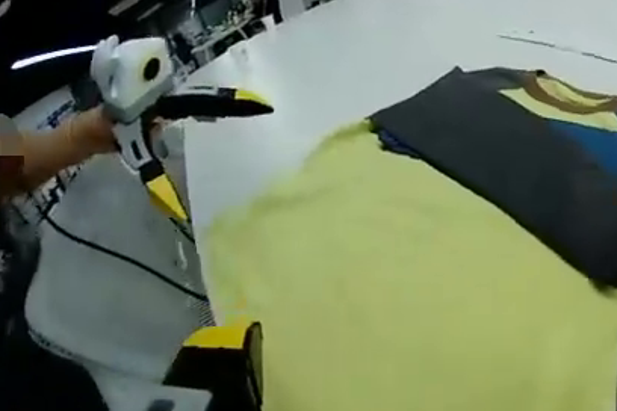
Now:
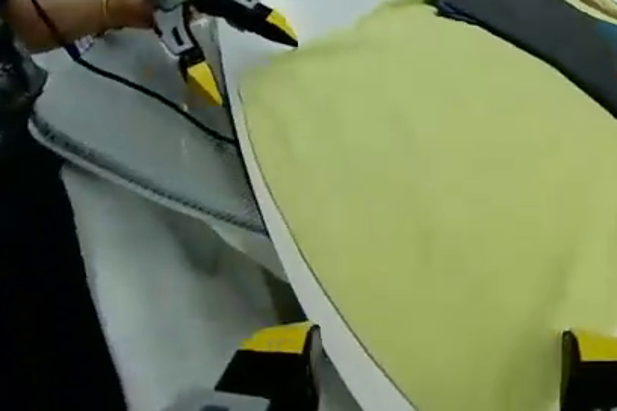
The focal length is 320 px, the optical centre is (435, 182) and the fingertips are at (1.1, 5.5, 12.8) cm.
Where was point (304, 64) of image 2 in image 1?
[260, 215]
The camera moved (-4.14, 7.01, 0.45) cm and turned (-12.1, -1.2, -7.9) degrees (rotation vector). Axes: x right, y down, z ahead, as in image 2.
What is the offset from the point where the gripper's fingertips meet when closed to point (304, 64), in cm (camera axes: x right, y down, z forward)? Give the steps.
In image 1: (260, 215)
Lens distortion: too large to triangulate
Depth by eye ≈ 28.1 cm
Right of the camera ≈ -12.8 cm
Down from the camera ≈ -11.6 cm
Offset = (right, down, depth) − fingertips = (-12.8, -11.6, 28.1) − (1.1, 5.5, 12.8) = (-13.9, -17.1, 15.3) cm
If I closed now, would that point be between the fingertips? no
